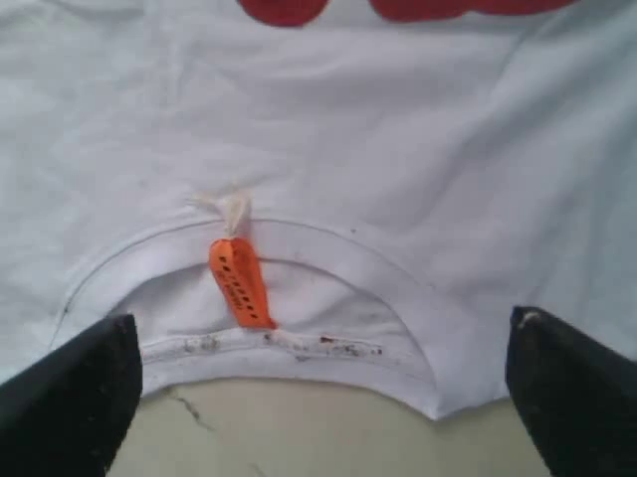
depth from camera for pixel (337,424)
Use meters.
0.238
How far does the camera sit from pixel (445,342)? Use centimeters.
21.8
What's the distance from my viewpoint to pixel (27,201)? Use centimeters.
22.3
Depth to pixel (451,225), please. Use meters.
0.203
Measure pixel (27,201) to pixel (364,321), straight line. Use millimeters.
161
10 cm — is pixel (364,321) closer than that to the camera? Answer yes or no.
no
